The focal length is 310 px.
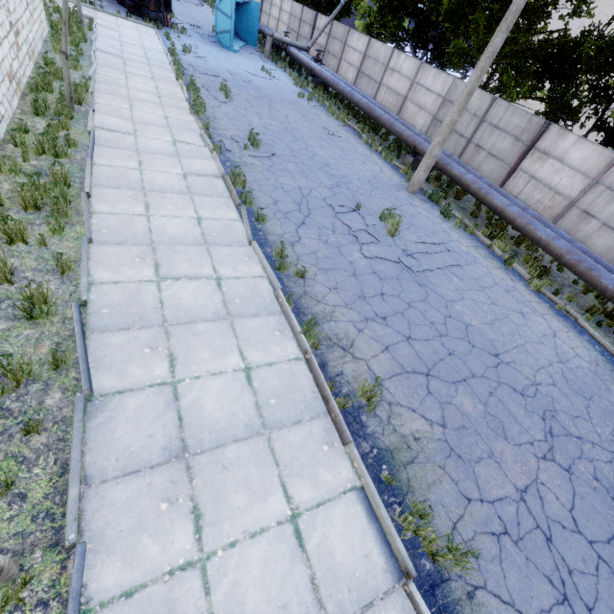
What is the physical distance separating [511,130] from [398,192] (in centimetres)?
633

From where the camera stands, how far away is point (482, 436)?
513cm

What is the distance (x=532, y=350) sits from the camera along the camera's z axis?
7.38 metres

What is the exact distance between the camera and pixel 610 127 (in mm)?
13406

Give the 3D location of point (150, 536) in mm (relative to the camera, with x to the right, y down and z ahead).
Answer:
(-1539, 2254, 3012)

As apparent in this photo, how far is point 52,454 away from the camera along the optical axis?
127 inches

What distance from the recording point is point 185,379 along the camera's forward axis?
4223 millimetres

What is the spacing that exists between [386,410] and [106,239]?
5.72 metres

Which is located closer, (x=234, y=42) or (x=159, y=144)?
(x=159, y=144)

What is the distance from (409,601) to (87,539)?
10.9ft

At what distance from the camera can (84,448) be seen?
11.0 ft

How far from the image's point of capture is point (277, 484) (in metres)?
3.67

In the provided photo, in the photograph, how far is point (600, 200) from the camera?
11250 millimetres

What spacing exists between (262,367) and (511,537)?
4091 millimetres

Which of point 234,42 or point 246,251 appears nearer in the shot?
point 246,251

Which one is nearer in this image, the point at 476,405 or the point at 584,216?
the point at 476,405

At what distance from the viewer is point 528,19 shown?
1360cm

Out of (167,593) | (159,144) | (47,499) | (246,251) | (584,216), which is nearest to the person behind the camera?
(167,593)

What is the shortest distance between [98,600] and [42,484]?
1183 millimetres

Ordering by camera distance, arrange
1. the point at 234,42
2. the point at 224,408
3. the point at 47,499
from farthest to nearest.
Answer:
the point at 234,42 > the point at 224,408 > the point at 47,499

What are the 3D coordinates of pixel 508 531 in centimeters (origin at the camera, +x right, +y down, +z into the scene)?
(273, 304, 415)

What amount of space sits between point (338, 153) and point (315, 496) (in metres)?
13.1

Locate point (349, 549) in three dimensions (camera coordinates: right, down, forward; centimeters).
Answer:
(48, 270, 342)
